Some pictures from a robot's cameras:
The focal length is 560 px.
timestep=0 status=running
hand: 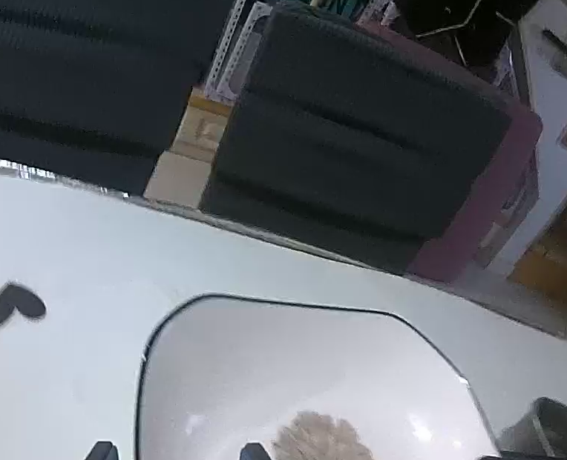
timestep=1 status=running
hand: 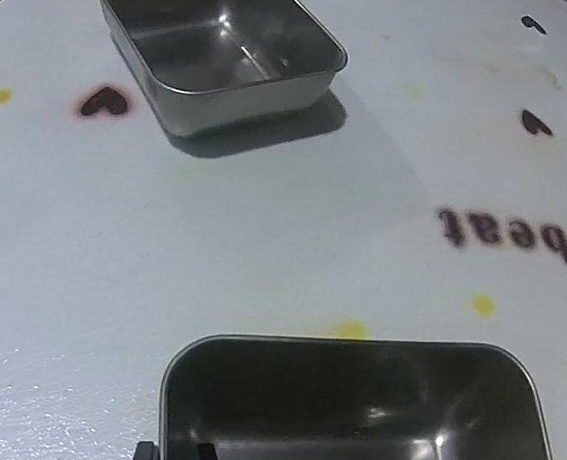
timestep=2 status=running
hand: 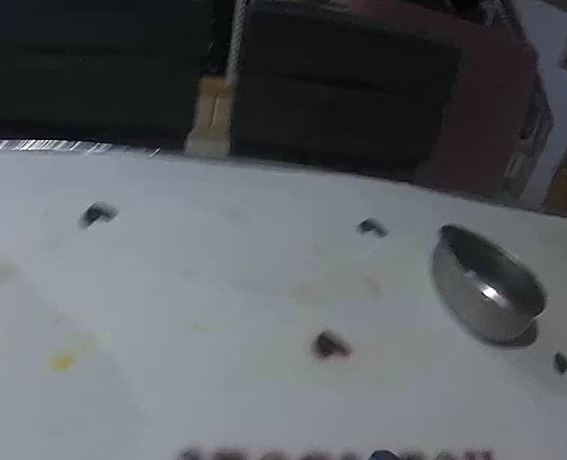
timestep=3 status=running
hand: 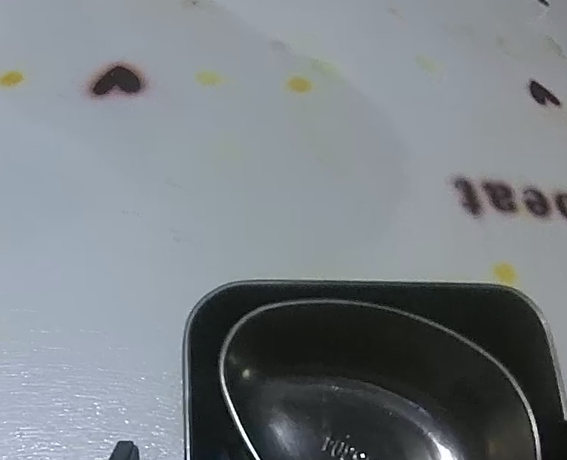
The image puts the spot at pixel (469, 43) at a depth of fifteen inches.
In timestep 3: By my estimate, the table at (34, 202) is nine inches from the camera.
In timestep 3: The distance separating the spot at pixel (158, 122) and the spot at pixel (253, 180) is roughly two inches.
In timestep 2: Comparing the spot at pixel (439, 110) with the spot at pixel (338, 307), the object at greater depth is the spot at pixel (439, 110).
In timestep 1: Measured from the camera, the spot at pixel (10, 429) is seven inches away.
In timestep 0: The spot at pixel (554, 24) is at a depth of sixty-nine inches.
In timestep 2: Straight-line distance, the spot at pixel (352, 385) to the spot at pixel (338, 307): three inches.
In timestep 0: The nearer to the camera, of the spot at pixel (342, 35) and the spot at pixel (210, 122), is the spot at pixel (342, 35).
